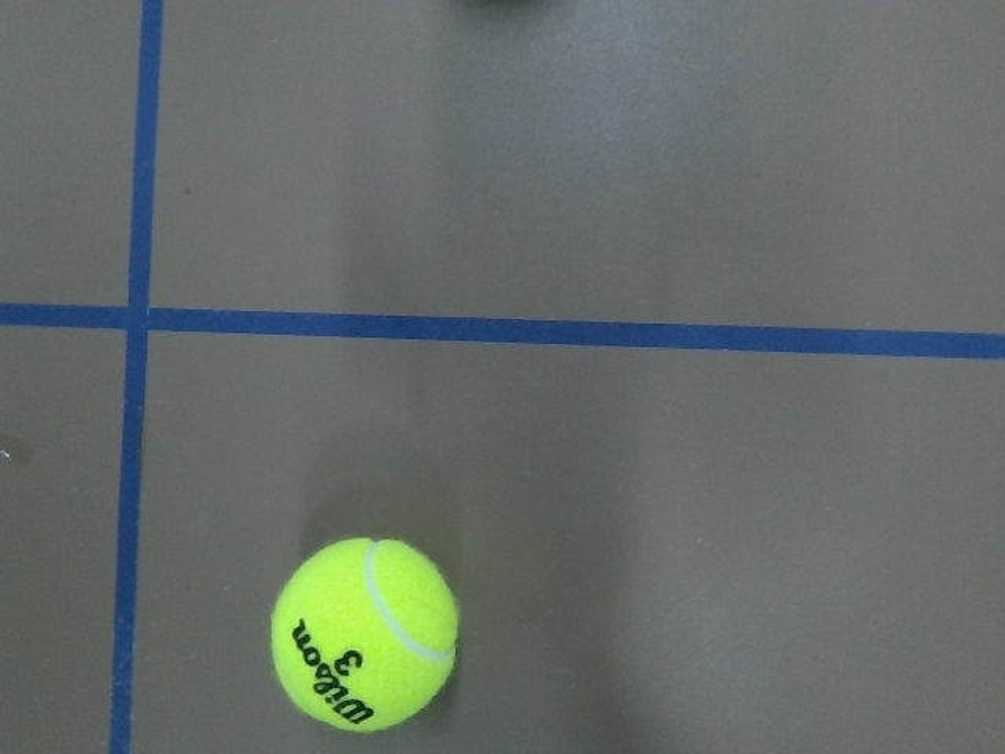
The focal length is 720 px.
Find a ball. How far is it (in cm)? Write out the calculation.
Pixel: (365, 616)
Endpoints: (272, 635), (456, 635)
Size in pixels = 456 − 272 = 184 px
Real size ≈ 6.5 cm
Depth = focal length × real size / size in pixels = 720 × 6.5 / 184 = 25.4 cm
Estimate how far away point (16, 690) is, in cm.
32.9
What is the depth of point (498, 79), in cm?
30.8
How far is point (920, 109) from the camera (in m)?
0.29
